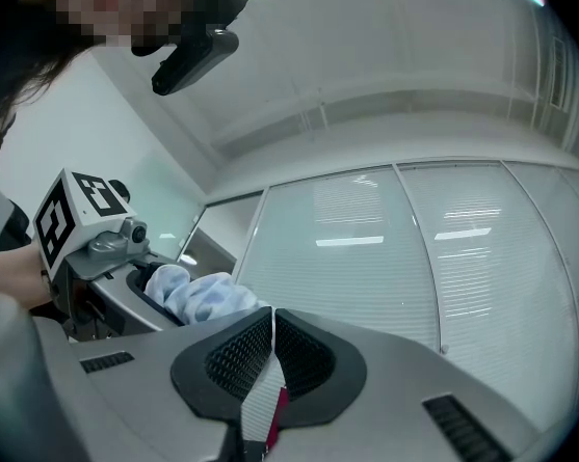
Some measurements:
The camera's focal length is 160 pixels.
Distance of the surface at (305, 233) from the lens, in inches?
Looks like 39.0 inches.
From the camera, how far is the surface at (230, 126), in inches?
It's 73.5 inches away.
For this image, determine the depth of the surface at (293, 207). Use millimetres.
Depth: 1179 millimetres.
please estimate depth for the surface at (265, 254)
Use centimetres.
It's 99.7 centimetres away.
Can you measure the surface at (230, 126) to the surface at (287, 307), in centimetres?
Roughly 232.3 centimetres.
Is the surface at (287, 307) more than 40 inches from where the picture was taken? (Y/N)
N
